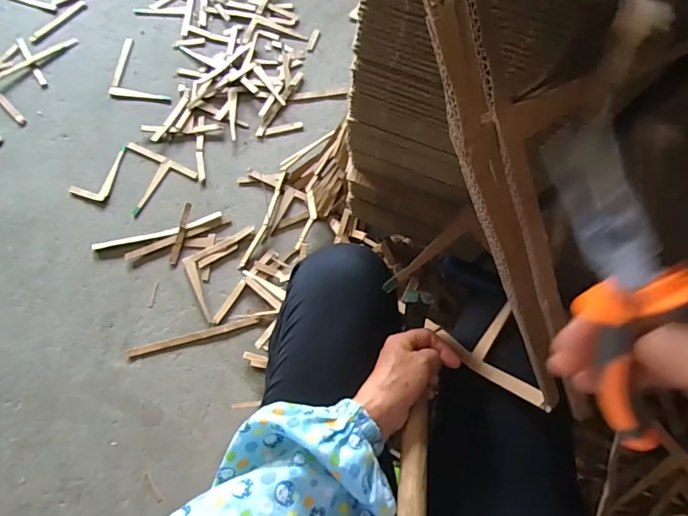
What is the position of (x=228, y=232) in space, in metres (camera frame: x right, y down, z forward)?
(-0.233, -0.051, 0.896)

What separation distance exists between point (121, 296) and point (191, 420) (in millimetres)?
276

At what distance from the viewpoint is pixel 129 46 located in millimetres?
1010

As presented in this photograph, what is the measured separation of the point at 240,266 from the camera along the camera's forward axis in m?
0.874

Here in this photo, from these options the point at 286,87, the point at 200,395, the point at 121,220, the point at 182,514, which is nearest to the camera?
the point at 182,514

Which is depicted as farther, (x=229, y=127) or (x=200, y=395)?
(x=229, y=127)

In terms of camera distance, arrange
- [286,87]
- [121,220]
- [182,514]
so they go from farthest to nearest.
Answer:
[286,87]
[121,220]
[182,514]

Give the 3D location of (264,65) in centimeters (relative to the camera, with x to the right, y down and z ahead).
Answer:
(-17.9, -43.3, 100.0)

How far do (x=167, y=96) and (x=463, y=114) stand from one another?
906 mm

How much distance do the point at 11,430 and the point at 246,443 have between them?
657 millimetres

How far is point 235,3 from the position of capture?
3.435 ft

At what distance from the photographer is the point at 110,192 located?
91.1cm

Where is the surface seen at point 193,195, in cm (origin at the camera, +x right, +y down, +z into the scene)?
(-31.1, -12.8, 91.9)

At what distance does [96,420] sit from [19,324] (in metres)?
0.241

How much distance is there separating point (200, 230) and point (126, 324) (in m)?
0.228

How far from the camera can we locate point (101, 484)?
0.761m

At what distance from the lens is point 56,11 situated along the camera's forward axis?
3.339 ft

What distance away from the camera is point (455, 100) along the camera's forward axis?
8.92 inches

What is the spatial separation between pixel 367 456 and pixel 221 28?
1003 mm

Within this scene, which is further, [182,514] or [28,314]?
[28,314]

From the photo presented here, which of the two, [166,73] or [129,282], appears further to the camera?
[166,73]

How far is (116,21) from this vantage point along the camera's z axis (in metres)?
1.019

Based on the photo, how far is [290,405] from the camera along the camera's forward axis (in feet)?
1.342
